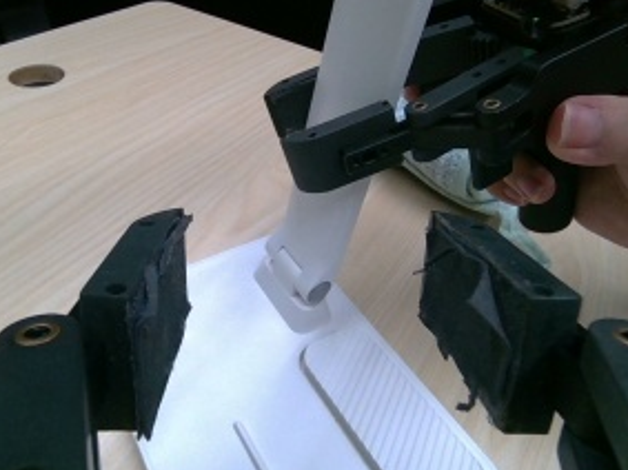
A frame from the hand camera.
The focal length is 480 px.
From where the picture was taken, point [163, 34] is about 527mm away.
Point [340, 331] appears at a camera distance of 261mm.
In terms of distance to the camera, between point [385, 253] and point [389, 402] the larger belongs to point [385, 253].
